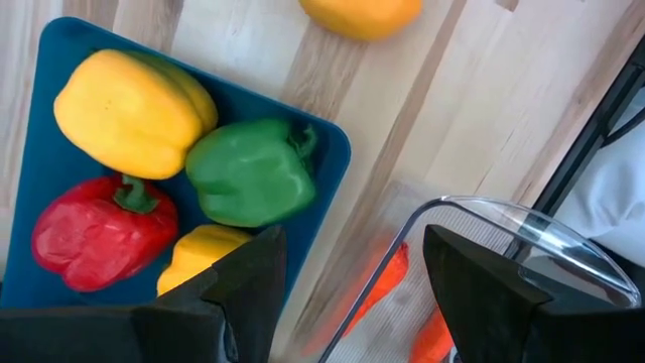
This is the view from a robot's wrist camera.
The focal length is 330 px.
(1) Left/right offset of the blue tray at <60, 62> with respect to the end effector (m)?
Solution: 0.167 to the left
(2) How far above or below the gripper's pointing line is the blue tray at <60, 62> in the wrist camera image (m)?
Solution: 0.059 up
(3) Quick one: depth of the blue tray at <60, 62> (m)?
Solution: 0.191
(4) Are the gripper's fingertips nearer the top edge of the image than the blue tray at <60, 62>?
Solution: no
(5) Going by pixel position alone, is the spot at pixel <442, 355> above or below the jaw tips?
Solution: below
